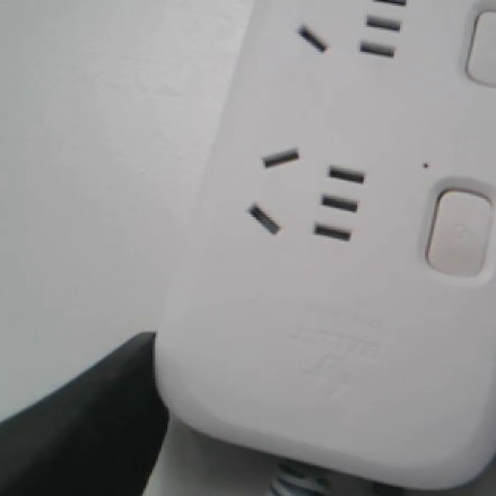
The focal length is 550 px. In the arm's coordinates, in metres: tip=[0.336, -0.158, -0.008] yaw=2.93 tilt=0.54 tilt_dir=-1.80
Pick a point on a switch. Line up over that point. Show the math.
Switch: at (460, 232)
Where the gripper would land: (338, 394)
Gap right in the picture ≈ 0.025 m
Gap up in the picture ≈ 0.033 m
Picture right, in the arm's axes = (cos(yaw), sin(yaw)) = (cos(2.93), sin(2.93)) = (-0.978, 0.210)
Picture up, in the arm's axes = (-sin(yaw), cos(yaw)) = (-0.210, -0.978)
Move = gap right × picture right + gap up × picture up = 0.025 × (-0.978, 0.210) + 0.033 × (-0.210, -0.978) = (-0.031, -0.027) m
Goal = tip + move = (0.336, -0.158) + (-0.031, -0.027) = (0.305, -0.185) m
Length of the move = √((-0.031)² + (-0.027)²) = 0.041 m
Lined up before the move (within 0.02 m)? 0.041 ≥ 0.02, so no
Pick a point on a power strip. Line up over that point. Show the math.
Power strip: at (345, 283)
Where the gripper would land: (338, 394)
Gap right in the picture ≈ 0.001 m
Gap up in the picture ≈ 0.022 m
Picture right, in the arm's axes = (cos(yaw), sin(yaw)) = (cos(2.93), sin(2.93)) = (-0.978, 0.210)
Picture up, in the arm's axes = (-sin(yaw), cos(yaw)) = (-0.210, -0.978)
Move = gap right × picture right + gap up × picture up = 0.001 × (-0.978, 0.210) + 0.022 × (-0.210, -0.978) = (-0.006, -0.021) m
Goal = tip + move = (0.336, -0.158) + (-0.006, -0.021) = (0.330, -0.179) m
Length of the move = √((-0.006)² + (-0.021)²) = 0.022 m
Lined up before the move (within 0.02 m)? 0.022 ≥ 0.02, so no
